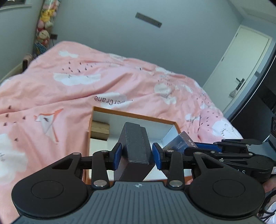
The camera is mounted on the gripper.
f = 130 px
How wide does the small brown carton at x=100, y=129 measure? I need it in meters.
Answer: 0.060 m
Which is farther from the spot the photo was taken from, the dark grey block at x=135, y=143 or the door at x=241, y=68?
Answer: the door
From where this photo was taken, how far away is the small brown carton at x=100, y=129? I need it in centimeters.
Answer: 38.1 cm
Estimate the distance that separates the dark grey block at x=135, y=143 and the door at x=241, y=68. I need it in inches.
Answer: 100.3 in
